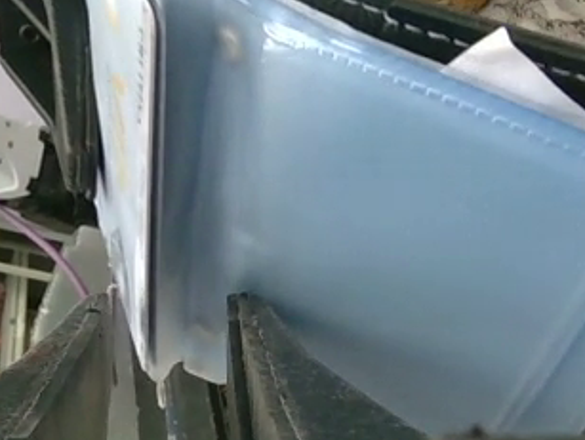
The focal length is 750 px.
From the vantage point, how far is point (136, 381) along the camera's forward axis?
0.657 metres

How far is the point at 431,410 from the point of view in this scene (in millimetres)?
147

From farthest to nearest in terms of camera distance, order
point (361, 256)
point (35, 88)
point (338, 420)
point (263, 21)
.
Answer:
1. point (35, 88)
2. point (361, 256)
3. point (263, 21)
4. point (338, 420)

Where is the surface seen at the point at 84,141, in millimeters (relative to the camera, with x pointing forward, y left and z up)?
(167, 47, 18)

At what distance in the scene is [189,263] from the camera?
0.144 m

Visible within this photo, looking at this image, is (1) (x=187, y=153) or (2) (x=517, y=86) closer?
(2) (x=517, y=86)

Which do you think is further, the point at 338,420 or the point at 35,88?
the point at 35,88

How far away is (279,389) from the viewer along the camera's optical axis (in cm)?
9.6

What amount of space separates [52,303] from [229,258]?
3.496 feet

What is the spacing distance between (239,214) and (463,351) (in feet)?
0.151

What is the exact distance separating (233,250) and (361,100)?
42mm

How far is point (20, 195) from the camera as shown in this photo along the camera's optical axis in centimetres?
63.8

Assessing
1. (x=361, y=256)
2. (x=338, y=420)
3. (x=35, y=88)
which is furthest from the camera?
(x=35, y=88)

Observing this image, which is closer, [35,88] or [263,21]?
[263,21]

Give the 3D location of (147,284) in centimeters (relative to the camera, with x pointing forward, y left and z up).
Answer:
(14.4, 2.8, -1.3)

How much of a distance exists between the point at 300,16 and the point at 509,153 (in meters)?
0.035

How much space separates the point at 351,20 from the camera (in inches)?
4.29

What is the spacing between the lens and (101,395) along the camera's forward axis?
0.131 metres

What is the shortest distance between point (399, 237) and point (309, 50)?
0.035 metres

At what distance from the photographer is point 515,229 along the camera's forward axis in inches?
4.53

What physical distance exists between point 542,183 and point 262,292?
0.055 metres

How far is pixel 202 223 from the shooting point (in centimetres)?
13.6

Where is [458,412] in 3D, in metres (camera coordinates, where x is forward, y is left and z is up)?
(0.145, -0.031, -0.036)
